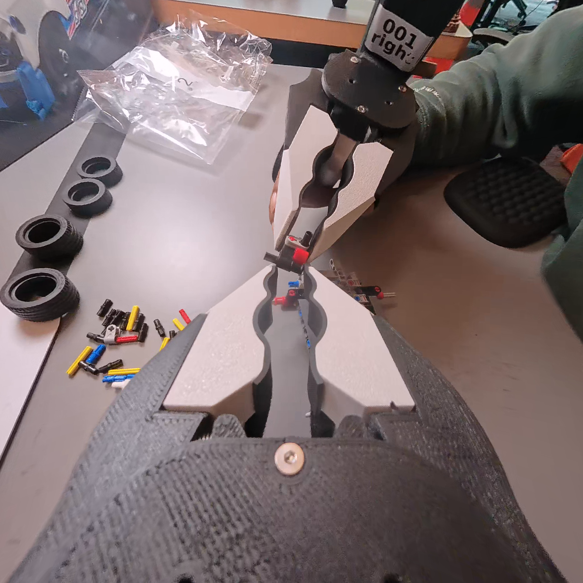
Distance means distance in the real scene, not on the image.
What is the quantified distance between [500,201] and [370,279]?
0.213 meters

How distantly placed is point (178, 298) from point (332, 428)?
0.584ft

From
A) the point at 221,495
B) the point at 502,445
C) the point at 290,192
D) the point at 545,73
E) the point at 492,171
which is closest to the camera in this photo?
the point at 221,495

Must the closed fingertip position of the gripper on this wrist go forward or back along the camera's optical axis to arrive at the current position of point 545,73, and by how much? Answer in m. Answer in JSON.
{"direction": "forward", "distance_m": 0.113}

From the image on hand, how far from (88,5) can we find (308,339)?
49.5 cm

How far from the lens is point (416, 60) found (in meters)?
0.168

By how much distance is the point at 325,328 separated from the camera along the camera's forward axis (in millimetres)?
90

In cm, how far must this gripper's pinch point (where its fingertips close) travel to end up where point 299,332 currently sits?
9.4

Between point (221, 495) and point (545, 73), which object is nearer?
point (221, 495)

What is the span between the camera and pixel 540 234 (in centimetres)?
30.0

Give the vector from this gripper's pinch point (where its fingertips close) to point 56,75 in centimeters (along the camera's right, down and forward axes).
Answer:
(-29.0, -25.3, 15.0)

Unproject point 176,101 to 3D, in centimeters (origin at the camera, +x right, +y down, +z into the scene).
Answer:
(-15.9, -26.3, 33.9)

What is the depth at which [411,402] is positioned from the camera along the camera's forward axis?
0.214 ft

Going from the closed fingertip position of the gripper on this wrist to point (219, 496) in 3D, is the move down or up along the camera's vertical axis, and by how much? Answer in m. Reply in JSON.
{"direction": "down", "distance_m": 0.052}

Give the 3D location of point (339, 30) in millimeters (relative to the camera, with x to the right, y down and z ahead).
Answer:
(85, -463, 433)

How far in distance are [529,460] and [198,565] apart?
10.87 inches

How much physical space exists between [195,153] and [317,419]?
33.1cm

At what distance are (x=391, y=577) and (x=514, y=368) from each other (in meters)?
0.278

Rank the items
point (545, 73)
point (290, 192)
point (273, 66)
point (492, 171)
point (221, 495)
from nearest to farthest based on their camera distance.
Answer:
1. point (221, 495)
2. point (290, 192)
3. point (545, 73)
4. point (492, 171)
5. point (273, 66)

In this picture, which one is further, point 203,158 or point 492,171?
point 492,171

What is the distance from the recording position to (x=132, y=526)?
0.041 m

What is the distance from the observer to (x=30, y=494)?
0.528ft

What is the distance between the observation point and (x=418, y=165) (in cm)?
35.2

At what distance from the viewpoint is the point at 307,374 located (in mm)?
213

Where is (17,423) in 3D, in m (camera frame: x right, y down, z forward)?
(-0.199, 0.096, 0.178)

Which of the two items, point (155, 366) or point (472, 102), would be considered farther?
point (472, 102)

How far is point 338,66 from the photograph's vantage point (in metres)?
0.172
